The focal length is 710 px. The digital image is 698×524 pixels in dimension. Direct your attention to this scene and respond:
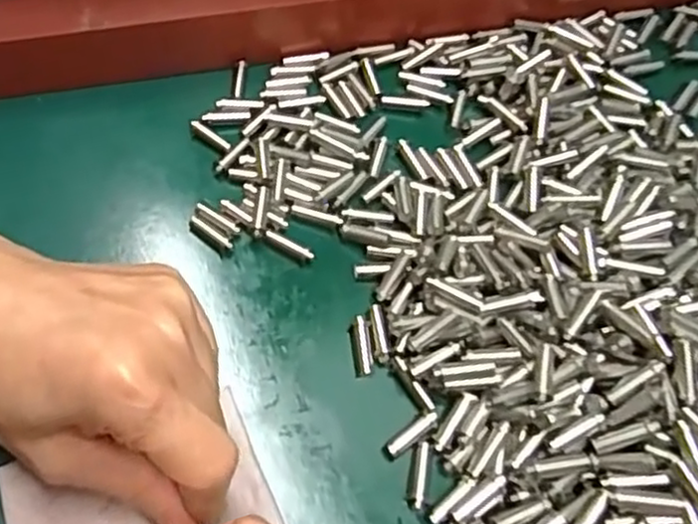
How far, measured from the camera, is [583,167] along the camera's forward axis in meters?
0.309

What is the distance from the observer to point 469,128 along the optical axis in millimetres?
320

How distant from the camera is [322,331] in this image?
0.277 metres

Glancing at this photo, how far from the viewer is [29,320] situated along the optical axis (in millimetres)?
201

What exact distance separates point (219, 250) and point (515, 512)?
13.3 centimetres

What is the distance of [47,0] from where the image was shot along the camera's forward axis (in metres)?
0.275

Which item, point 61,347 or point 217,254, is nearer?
point 61,347

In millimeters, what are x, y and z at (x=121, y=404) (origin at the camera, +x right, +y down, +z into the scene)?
(-62, 38, 190)

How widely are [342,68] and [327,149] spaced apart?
0.047m

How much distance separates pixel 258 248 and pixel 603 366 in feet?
0.420

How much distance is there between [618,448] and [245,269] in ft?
0.454

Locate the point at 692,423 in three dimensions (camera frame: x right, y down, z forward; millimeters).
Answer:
(106, 48, 260)

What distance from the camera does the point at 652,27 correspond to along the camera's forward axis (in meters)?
0.359

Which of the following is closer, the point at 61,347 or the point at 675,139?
the point at 61,347

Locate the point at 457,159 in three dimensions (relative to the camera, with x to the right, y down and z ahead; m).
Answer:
(0.045, -0.045, 0.313)

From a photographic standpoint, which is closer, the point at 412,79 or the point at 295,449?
the point at 295,449

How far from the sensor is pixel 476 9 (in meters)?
0.342

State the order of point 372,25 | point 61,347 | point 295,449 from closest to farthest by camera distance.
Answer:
point 61,347, point 295,449, point 372,25

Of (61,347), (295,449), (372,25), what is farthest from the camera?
(372,25)

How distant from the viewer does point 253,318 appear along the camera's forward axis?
273 mm

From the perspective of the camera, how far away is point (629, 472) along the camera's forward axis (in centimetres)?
25.9

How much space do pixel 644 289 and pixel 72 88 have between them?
24.7cm

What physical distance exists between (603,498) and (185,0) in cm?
23.6
